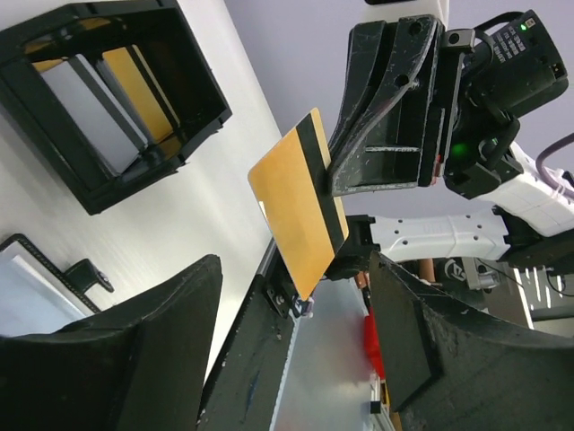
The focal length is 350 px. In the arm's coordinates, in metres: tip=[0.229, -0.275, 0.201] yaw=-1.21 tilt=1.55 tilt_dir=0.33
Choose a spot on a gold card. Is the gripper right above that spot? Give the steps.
Gold card: at (295, 202)
Going straight down, the gripper lands at: (32, 330)
Offset right in the picture ≈ -0.007 m (as if seen from straight overhead; perspective puts the point's pixel right of the landing spot)
Offset up in the picture ≈ 0.026 m
Picture right, in the arm's axes = (cos(yaw), sin(yaw)) = (cos(-1.21), sin(-1.21)) = (0.353, -0.936)
Picture up, in the arm's axes = (-sin(yaw), cos(yaw)) = (0.936, 0.353)
Move = offset right × picture right + offset up × picture up = -0.007 × (0.353, -0.936) + 0.026 × (0.936, 0.353) = (0.022, 0.016) m
New position = tip + move = (0.229, -0.275) + (0.022, 0.016) = (0.251, -0.259) m
Distance to move = √(0.022² + 0.016²) = 0.027 m
Lined up (within 0.02 m)? 0.027 ≥ 0.02, so no
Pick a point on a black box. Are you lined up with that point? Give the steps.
Black box: at (162, 162)
Going straight down, the gripper lands at: (32, 330)
Offset right in the picture ≈ 0.000 m
Offset up in the picture ≈ 0.117 m
Picture right, in the arm's axes = (cos(yaw), sin(yaw)) = (cos(-1.21), sin(-1.21)) = (0.353, -0.936)
Picture up, in the arm's axes = (-sin(yaw), cos(yaw)) = (0.936, 0.353)
Move = offset right × picture right + offset up × picture up = 0.000 × (0.353, -0.936) + 0.117 × (0.936, 0.353) = (0.110, 0.041) m
New position = tip + move = (0.229, -0.275) + (0.110, 0.041) = (0.339, -0.234) m
Distance to move = √(0.110² + 0.041²) = 0.117 m
Lined up (within 0.02 m)? 0.117 ≥ 0.02, so no
